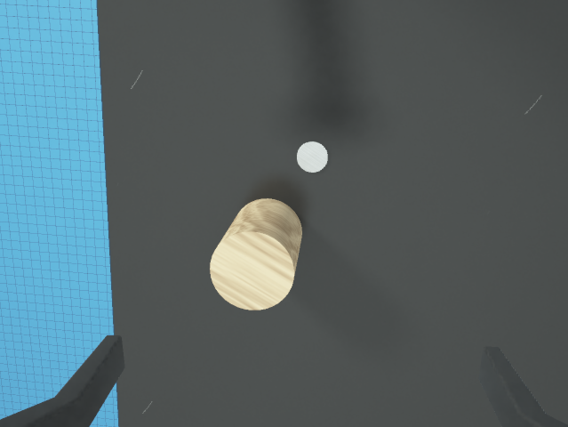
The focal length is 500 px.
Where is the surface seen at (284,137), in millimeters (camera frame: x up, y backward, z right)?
(59, -385, 1)

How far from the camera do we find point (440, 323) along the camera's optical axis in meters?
0.42

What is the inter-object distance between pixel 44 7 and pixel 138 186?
1.00 metres

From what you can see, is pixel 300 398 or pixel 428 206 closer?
pixel 428 206

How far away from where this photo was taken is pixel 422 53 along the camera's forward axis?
357 millimetres

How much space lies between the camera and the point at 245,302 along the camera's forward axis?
341mm

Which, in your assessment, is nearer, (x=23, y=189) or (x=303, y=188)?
(x=303, y=188)

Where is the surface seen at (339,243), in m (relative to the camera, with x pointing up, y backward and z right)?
(-0.024, -0.406, 0.045)

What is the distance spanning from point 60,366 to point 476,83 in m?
1.47

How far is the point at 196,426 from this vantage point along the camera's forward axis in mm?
474

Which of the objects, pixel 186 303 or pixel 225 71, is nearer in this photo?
pixel 225 71

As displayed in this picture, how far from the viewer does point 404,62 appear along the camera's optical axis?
0.36 m

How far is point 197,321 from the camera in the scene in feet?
1.45

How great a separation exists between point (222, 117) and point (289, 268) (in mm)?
133

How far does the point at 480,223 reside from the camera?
1.280 feet

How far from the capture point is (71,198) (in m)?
1.32

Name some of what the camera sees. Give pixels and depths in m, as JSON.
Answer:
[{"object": "cylinder", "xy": [258, 255], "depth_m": 0.329}, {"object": "coin", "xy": [312, 157], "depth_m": 0.386}]

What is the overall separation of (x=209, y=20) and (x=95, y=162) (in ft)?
3.31
